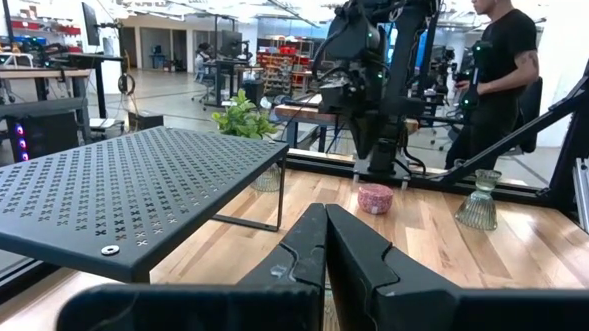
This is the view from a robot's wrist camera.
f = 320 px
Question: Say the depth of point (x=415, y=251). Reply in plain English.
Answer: The range from the camera to point (x=415, y=251) is 48 cm.

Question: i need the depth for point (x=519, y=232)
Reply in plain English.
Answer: Point (x=519, y=232) appears at a camera distance of 56 cm.

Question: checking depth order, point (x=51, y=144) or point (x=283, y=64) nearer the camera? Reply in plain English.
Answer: Measured from the camera, the closer of point (x=51, y=144) and point (x=283, y=64) is point (x=51, y=144).

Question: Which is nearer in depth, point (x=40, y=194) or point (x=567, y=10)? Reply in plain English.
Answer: Between point (x=40, y=194) and point (x=567, y=10), the one that comes first in depth is point (x=40, y=194).

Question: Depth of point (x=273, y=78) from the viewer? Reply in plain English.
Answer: In camera coordinates, point (x=273, y=78) has a depth of 413 cm.

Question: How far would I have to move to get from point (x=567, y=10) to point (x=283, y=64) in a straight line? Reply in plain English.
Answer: Measured point to point, point (x=567, y=10) and point (x=283, y=64) are 309 cm apart.

